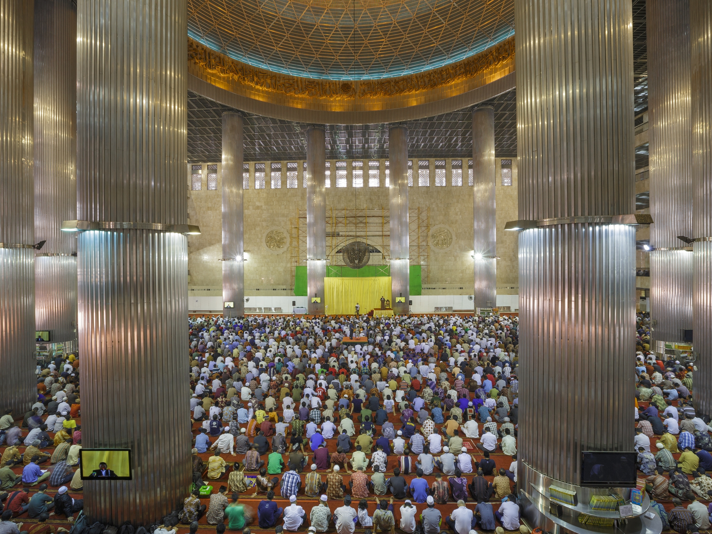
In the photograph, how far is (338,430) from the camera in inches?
371

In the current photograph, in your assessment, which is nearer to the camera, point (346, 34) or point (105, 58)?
point (105, 58)

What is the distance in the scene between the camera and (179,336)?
6723mm

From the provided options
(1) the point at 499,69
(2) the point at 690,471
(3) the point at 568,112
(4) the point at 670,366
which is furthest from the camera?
(1) the point at 499,69

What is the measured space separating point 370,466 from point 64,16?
1980 centimetres

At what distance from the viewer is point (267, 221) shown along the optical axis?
3690cm

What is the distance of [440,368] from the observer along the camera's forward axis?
13335mm

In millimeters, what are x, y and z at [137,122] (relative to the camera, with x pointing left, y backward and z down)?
(3371, -6104, -2224)

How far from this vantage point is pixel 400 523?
20.1 ft

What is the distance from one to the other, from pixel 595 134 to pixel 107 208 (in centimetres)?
740

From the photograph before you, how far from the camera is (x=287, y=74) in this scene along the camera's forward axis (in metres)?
26.2

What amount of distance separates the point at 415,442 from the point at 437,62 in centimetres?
2485

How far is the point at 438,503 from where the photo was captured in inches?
265

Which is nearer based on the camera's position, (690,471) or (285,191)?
(690,471)

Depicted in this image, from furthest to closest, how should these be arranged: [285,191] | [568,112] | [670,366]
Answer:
[285,191] > [670,366] > [568,112]

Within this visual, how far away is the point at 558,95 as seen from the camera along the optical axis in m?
5.99

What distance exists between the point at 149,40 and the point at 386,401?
935 centimetres

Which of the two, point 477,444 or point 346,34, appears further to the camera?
point 346,34

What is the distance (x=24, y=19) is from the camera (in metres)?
10.6

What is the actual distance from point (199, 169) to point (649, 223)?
124ft

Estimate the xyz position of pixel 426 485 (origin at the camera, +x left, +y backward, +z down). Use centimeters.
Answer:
(-119, -668, 368)

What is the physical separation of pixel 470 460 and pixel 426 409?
3455 millimetres

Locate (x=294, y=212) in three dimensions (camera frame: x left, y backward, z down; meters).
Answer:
(5.72, -36.82, -5.05)
